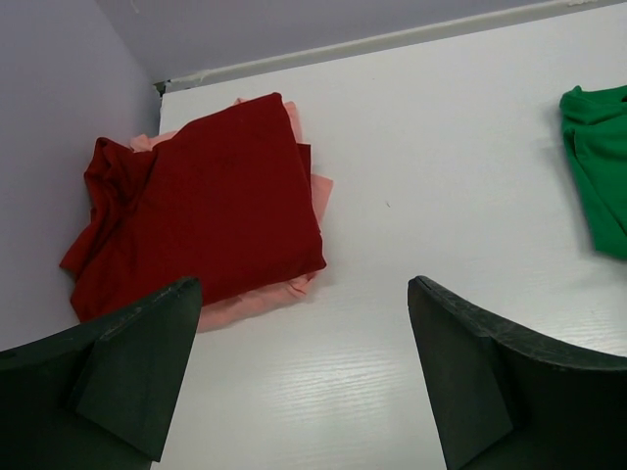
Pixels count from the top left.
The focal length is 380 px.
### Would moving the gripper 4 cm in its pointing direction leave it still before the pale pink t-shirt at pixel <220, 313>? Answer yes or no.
yes

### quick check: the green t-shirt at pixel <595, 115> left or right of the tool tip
right

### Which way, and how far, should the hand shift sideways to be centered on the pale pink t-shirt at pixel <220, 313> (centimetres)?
left 8.7 cm

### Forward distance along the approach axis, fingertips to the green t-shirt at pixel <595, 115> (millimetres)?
284 mm

